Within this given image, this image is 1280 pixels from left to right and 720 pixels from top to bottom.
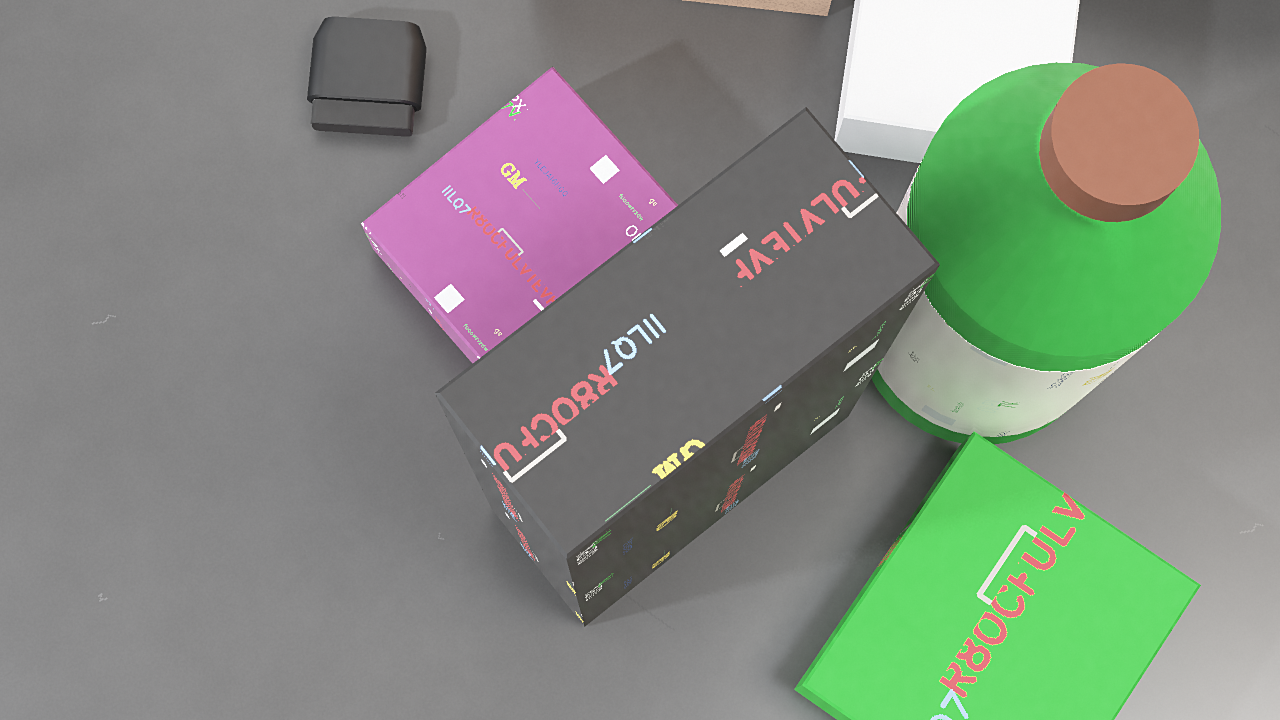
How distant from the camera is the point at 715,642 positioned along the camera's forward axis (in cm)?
57.9

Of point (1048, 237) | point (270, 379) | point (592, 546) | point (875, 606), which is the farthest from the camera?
point (270, 379)

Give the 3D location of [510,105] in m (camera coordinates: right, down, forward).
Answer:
(-0.036, -0.071, 0.579)

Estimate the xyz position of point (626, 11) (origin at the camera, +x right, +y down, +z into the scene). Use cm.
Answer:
(-0.4, -10.3, 61.6)

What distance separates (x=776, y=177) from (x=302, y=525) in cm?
22.2

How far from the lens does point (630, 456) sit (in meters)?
0.41

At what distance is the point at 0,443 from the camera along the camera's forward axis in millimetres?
589

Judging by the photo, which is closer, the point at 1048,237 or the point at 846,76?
the point at 1048,237

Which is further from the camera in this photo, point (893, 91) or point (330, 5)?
point (330, 5)

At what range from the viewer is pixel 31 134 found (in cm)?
60.7

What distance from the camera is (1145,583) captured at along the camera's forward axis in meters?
0.56

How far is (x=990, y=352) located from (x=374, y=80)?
21.1 centimetres

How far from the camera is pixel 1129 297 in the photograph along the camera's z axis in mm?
456

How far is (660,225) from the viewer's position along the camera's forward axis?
1.371 ft

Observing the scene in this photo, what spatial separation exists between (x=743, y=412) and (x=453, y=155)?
19.3 centimetres

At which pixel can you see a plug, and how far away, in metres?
[366, 76], 0.599 metres

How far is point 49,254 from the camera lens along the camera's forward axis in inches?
23.63

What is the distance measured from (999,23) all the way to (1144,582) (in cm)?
16.0
